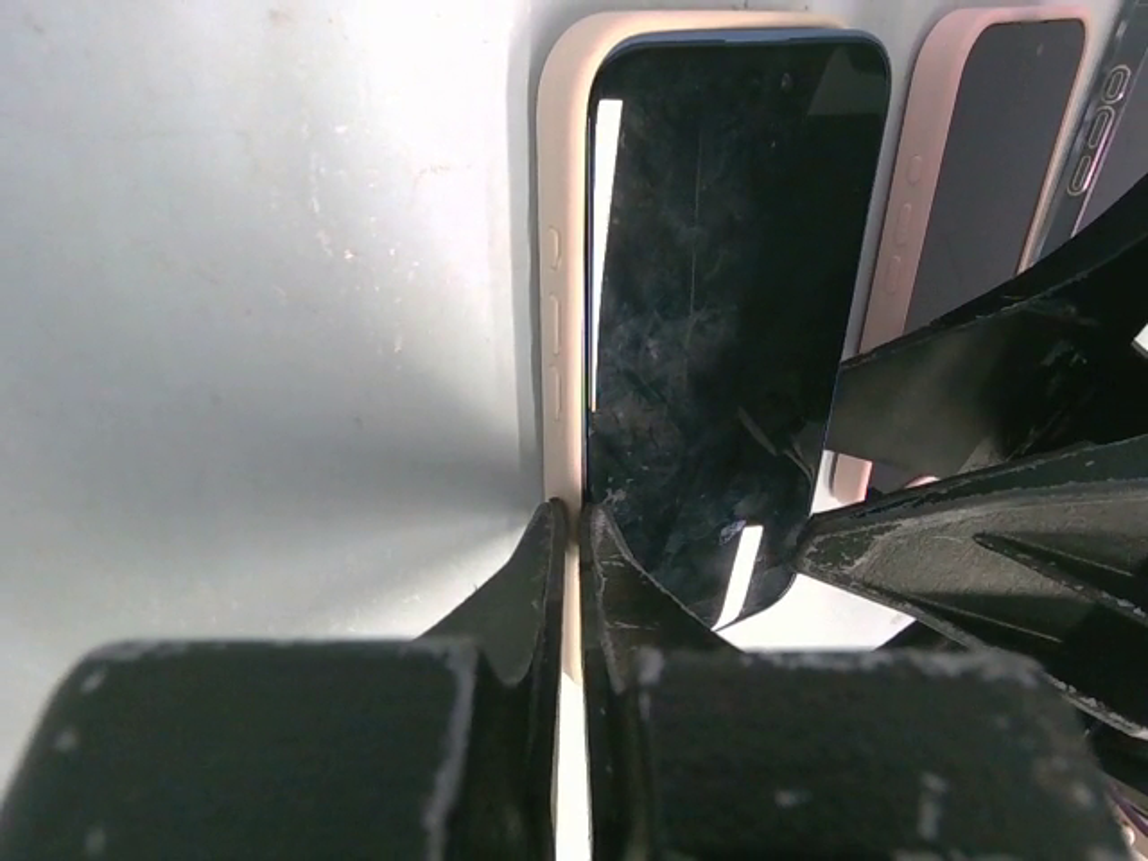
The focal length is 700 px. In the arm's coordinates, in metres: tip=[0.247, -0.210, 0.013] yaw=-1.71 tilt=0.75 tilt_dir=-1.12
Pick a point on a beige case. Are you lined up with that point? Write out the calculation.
Beige case: pixel (942, 58)
Going straight down, the gripper lands at: (547, 501)
Offset right in the picture ≈ 0.113 m
Offset up in the picture ≈ 0.087 m
Picture right, in the arm's axes = (cos(yaw), sin(yaw)) = (cos(-1.71), sin(-1.71)) = (-0.139, -0.990)
Picture up, in the arm's axes = (-sin(yaw), cos(yaw)) = (0.990, -0.139)
Move = offset right * picture right + offset up * picture up = 0.113 * (-0.139, -0.990) + 0.087 * (0.990, -0.139) = (0.070, -0.124) m
New position = tip + move = (0.247, -0.210) + (0.070, -0.124) = (0.317, -0.334) m
Distance to move = sqrt(0.070^2 + (-0.124)^2) = 0.142 m
Lined up (within 0.02 m)? 0.142 >= 0.02, so no
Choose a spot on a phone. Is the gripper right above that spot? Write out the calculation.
Phone: pixel (998, 70)
Going straight down, the gripper lands at: (547, 501)
Offset right in the picture ≈ 0.136 m
Offset up in the picture ≈ 0.084 m
Picture right, in the arm's axes = (cos(yaw), sin(yaw)) = (cos(-1.71), sin(-1.71)) = (-0.139, -0.990)
Picture up, in the arm's axes = (-sin(yaw), cos(yaw)) = (0.990, -0.139)
Move = offset right * picture right + offset up * picture up = 0.136 * (-0.139, -0.990) + 0.084 * (0.990, -0.139) = (0.064, -0.146) m
New position = tip + move = (0.247, -0.210) + (0.064, -0.146) = (0.311, -0.356) m
Distance to move = sqrt(0.064^2 + (-0.146)^2) = 0.159 m
Lined up (within 0.02 m)? 0.159 >= 0.02, so no
